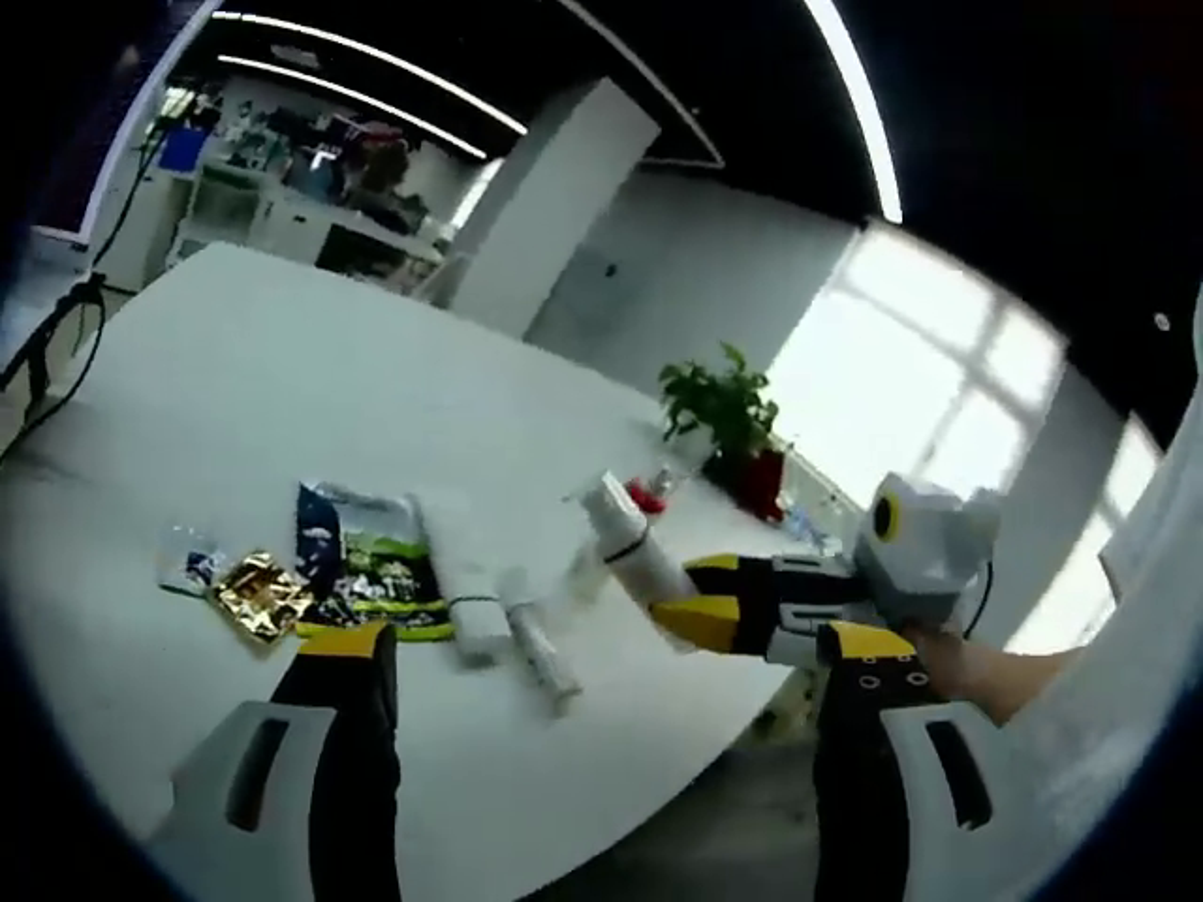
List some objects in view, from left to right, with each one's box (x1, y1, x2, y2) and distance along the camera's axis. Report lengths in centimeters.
white tube: [419, 494, 511, 663], 30.1 cm
red object: [624, 477, 667, 515], 36.0 cm
green potted plant: [658, 342, 782, 519], 104.0 cm
red object: [735, 449, 784, 522], 110.5 cm

